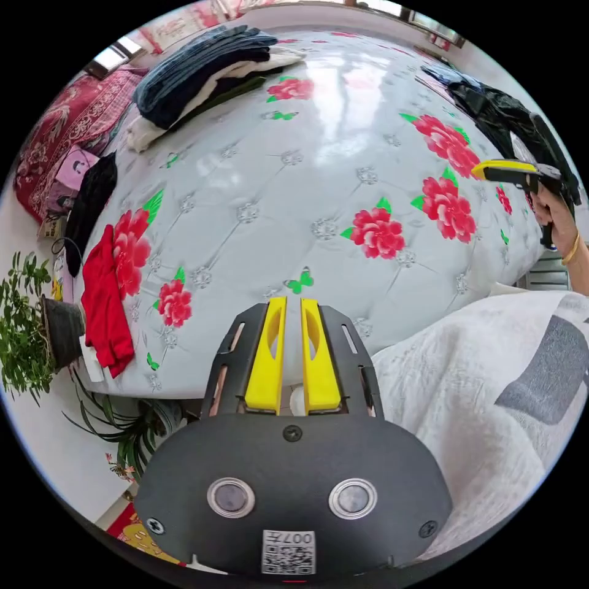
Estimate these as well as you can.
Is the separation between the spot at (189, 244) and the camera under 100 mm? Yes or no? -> no
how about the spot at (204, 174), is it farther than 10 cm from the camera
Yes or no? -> yes
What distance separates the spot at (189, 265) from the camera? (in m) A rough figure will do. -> 0.24 m
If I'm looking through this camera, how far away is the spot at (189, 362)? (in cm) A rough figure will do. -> 25 cm
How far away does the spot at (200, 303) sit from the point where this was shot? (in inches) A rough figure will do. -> 10 in
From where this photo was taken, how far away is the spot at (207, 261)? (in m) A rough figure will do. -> 0.24 m
